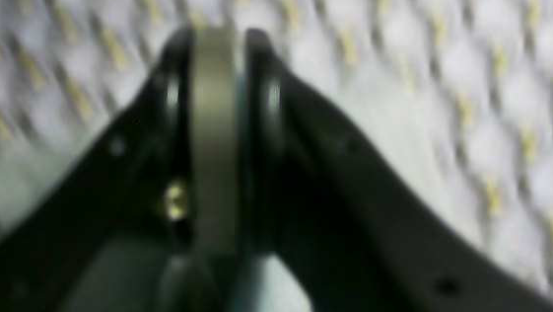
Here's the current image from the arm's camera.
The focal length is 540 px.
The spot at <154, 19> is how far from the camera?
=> approximately 0.228 m
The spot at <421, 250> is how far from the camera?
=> approximately 0.066 m
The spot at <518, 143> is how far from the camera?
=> approximately 0.221 m
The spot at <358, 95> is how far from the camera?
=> approximately 0.223 m
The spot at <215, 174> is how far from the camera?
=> approximately 0.095 m
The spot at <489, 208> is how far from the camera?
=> approximately 0.220 m
